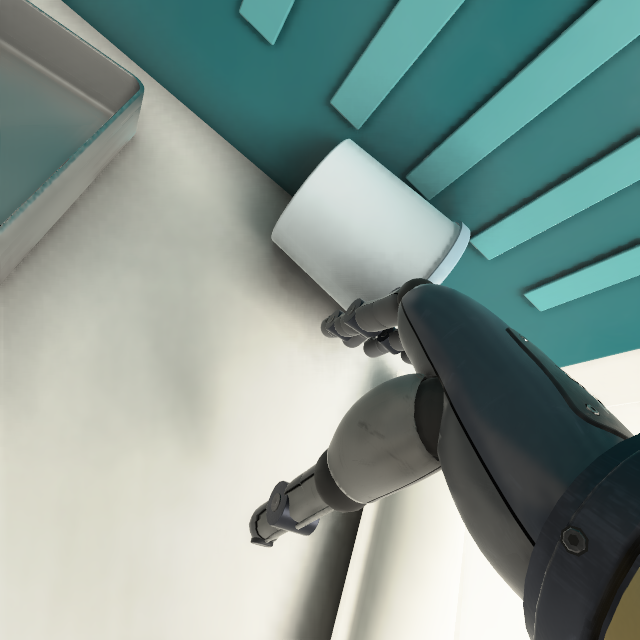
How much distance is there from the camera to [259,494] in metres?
0.21

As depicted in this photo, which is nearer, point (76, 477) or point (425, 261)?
point (76, 477)

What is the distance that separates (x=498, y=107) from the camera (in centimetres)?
21.7

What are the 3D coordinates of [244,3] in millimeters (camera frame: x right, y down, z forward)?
(-48, -202, 219)

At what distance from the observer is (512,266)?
0.30 metres

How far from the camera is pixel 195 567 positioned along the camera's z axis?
177 mm

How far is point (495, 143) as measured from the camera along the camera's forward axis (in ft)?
0.76

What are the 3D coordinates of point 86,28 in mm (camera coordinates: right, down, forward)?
(-178, -222, 262)

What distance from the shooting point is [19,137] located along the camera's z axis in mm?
203

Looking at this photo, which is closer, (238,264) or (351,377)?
(238,264)

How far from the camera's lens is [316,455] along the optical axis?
0.784 feet

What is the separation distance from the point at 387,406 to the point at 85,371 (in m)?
0.17

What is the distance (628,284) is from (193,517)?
362 mm

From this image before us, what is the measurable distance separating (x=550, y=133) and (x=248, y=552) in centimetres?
31.7

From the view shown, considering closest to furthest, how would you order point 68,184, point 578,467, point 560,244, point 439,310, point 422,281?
point 578,467 → point 439,310 → point 422,281 → point 68,184 → point 560,244

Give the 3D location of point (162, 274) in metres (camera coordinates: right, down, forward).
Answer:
(-0.103, -0.030, 0.225)

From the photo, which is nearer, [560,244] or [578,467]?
[578,467]

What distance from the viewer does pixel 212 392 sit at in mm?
215

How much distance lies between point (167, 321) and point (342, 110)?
19.1cm

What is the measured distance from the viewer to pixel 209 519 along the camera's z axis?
0.19 m

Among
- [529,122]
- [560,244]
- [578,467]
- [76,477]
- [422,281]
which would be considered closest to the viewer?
[578,467]

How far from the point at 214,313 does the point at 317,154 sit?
0.16m

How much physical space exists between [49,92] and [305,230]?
0.19 metres
